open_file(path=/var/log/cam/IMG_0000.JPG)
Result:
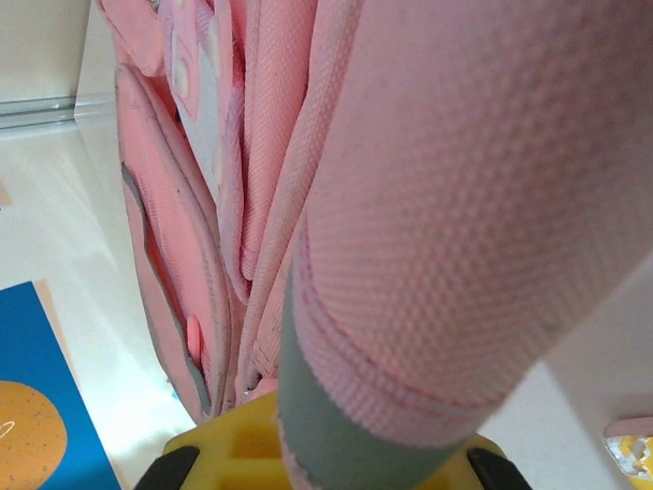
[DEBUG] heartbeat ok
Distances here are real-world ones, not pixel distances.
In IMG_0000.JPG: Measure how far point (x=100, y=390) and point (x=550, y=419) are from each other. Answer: 25 inches
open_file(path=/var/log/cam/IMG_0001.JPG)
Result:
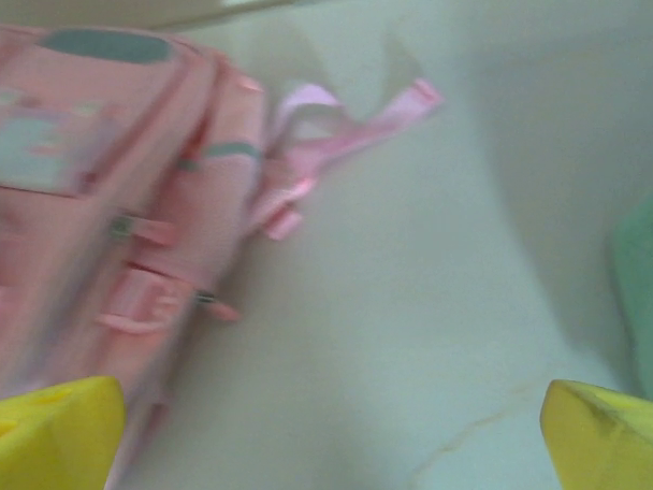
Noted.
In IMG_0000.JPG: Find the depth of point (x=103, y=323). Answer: 25 inches
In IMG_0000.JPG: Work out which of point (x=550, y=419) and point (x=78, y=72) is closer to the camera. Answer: point (x=550, y=419)
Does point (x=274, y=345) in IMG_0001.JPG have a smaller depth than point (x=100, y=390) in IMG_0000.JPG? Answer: yep
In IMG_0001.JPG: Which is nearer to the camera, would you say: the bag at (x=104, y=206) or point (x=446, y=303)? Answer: the bag at (x=104, y=206)
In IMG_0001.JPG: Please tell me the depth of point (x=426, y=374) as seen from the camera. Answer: 10 inches
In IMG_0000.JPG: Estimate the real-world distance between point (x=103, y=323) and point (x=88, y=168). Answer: 10 inches
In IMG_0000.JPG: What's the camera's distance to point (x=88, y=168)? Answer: 26 inches
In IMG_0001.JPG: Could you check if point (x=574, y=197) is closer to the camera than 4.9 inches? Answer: nope
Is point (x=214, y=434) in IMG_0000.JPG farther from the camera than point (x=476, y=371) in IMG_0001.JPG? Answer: nope
